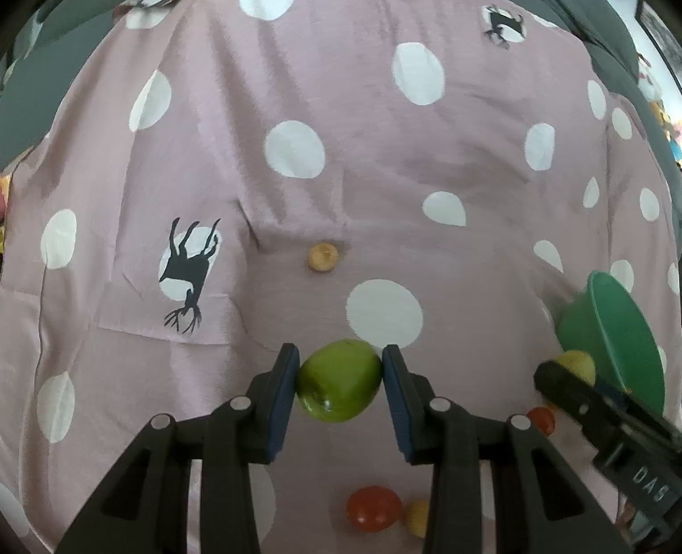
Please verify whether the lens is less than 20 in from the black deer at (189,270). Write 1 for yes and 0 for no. 1
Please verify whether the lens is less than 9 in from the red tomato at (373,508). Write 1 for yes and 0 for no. 1
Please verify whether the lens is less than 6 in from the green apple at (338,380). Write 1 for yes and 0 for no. 1
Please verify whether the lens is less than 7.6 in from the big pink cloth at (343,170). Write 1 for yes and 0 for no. 0
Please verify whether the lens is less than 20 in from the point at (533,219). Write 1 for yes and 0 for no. 1
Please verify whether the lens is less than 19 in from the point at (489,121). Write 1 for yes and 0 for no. 1
